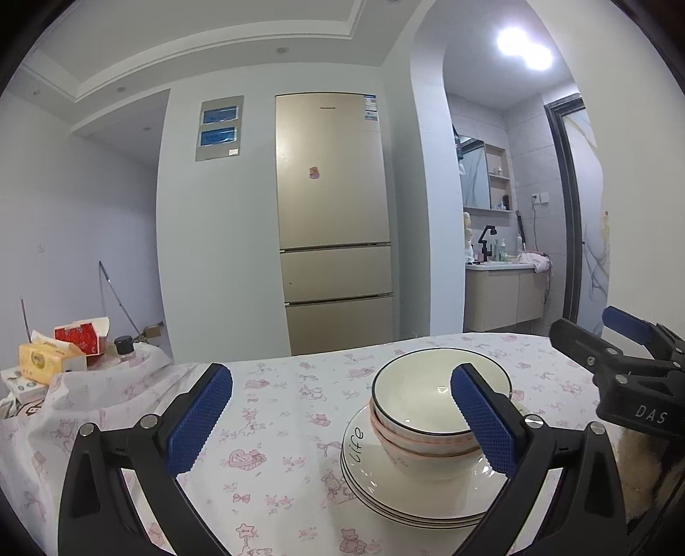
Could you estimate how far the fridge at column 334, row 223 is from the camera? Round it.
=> I'd estimate 1.2 m.
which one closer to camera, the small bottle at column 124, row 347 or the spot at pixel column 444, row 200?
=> the small bottle at column 124, row 347
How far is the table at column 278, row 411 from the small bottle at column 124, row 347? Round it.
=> It's about 0.3 m.
